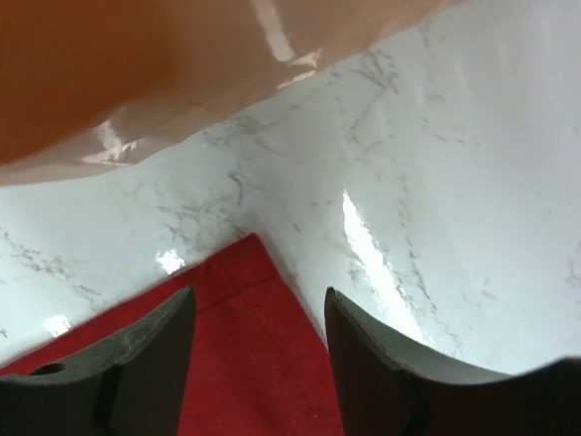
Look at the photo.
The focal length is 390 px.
**How far would my fingertips travel in a straight line to get to the red cloth at pixel column 260, row 410?
1: 153 mm
2: 79 mm**
2

